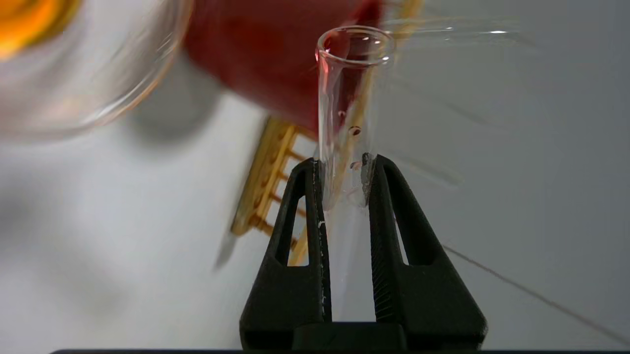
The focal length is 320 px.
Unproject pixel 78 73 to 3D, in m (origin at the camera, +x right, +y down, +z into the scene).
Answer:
(-0.102, -0.046, 0.135)

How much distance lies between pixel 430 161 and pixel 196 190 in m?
0.35

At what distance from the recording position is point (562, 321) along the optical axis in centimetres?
47.4

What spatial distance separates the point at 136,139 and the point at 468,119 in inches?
16.72

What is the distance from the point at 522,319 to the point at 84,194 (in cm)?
58.5

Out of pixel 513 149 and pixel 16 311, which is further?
pixel 513 149

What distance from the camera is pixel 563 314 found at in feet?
1.55

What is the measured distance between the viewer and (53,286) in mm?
176

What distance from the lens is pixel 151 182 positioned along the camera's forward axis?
20.9 centimetres

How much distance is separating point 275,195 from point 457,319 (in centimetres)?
33.4

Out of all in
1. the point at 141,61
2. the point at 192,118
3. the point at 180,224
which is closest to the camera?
the point at 141,61

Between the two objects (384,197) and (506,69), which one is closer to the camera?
(384,197)

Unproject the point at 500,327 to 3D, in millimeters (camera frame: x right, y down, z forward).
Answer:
(292, 233, 506)

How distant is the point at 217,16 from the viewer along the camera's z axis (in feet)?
0.52

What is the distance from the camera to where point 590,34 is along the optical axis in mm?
388

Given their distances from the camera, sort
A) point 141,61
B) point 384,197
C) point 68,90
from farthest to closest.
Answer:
1. point 141,61
2. point 68,90
3. point 384,197

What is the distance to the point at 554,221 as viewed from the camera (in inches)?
17.62

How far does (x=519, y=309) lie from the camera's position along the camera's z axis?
0.49 m

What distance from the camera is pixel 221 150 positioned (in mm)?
271

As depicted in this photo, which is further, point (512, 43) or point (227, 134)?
point (512, 43)

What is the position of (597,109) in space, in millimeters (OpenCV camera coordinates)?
(355, -90, 403)

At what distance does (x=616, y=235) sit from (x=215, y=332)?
0.59 metres

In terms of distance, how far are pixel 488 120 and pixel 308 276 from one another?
0.45m
